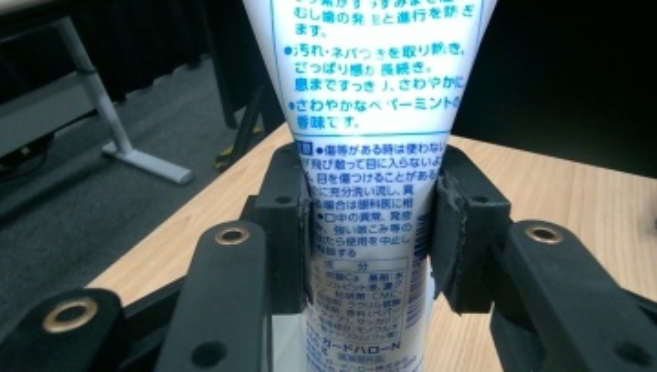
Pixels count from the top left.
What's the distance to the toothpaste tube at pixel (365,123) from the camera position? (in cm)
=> Seen from the camera, the toothpaste tube at pixel (365,123) lies at a depth of 8.4 centimeters.
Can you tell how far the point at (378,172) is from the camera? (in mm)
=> The range from the camera to the point at (378,172) is 88 millimeters.
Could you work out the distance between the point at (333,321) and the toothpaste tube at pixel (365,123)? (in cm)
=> Between the point at (333,321) and the toothpaste tube at pixel (365,123), the distance is 5.4 centimeters.
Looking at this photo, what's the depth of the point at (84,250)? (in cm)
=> Looking through the camera, the point at (84,250) is about 121.4 centimeters away.
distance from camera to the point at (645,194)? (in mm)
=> The point at (645,194) lies at roughly 382 millimeters from the camera.
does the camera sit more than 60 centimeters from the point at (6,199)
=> Yes
